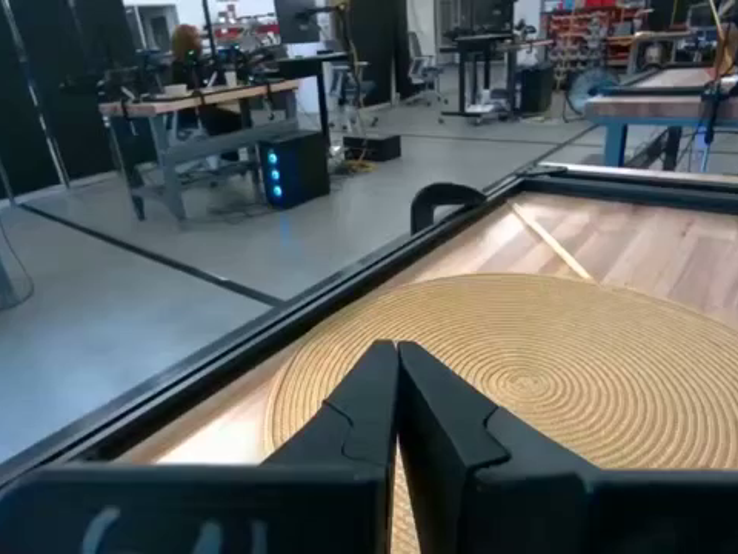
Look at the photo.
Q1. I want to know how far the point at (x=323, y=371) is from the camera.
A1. Roughly 0.39 m.

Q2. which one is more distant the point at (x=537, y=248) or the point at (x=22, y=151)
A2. The point at (x=22, y=151).

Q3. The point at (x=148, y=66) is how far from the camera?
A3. Roughly 3.13 m.

